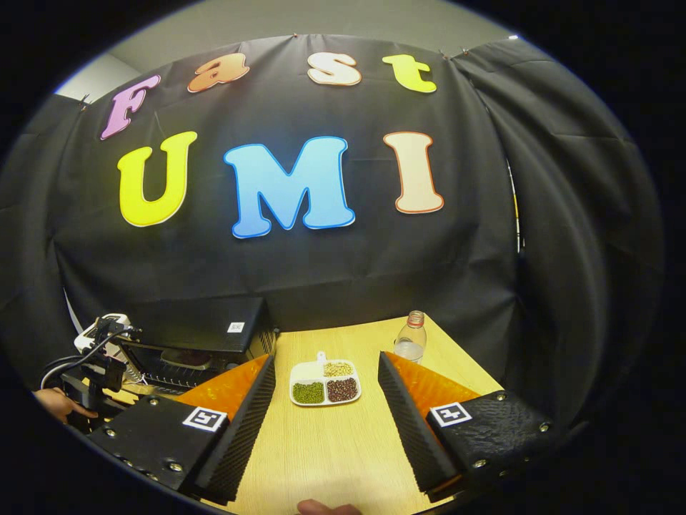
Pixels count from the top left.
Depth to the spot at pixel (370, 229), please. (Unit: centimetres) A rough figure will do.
Looks like 62 cm.
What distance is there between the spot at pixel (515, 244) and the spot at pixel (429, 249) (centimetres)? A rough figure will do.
The distance is about 41 cm.
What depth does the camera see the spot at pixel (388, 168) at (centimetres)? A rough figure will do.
I'd say 59 cm.
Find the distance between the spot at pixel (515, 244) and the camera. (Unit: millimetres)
Roughly 697 mm from the viewpoint.
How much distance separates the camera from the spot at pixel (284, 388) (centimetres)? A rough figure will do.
Roughly 44 cm from the viewpoint.
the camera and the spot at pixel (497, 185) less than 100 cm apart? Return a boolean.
True
